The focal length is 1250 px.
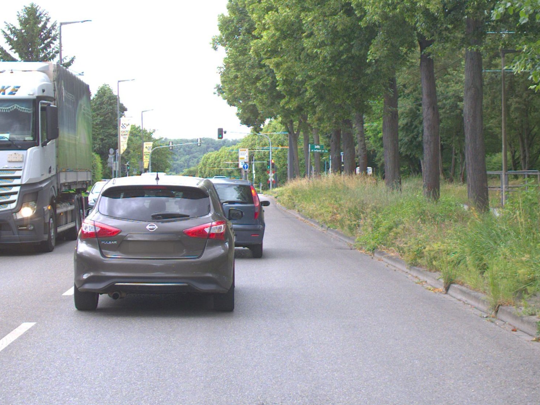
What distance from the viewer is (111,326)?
1281 cm

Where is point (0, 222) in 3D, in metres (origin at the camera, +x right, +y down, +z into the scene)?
(-5.34, 0.38, 24.78)

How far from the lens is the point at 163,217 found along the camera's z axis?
1320 cm

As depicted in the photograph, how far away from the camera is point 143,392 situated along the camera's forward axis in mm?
8884

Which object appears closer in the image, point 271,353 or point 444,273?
point 271,353

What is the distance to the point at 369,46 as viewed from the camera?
38.2 m

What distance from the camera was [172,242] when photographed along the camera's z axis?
13.1m

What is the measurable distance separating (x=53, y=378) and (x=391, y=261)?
14.6 meters

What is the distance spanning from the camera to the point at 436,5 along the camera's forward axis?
2055 centimetres

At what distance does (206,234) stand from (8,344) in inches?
110

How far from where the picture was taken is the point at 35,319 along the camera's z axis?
13.2 meters

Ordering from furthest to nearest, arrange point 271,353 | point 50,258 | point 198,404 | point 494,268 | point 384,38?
point 384,38 > point 50,258 > point 494,268 > point 271,353 > point 198,404

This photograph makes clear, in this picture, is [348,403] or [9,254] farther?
[9,254]

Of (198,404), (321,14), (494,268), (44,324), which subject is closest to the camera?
(198,404)

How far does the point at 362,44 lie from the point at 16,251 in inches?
866

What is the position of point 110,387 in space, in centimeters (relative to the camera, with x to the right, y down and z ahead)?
(-115, 133, 902)

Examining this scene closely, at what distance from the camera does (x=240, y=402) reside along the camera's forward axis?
8535 millimetres

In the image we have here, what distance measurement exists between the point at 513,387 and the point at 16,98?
17.5 m

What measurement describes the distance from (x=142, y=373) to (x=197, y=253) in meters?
3.68

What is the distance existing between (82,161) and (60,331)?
17.0 m

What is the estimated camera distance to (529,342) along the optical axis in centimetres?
1191

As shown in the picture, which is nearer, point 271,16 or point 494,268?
point 494,268

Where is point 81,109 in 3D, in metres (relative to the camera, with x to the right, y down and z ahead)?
(-4.35, -2.14, 28.85)
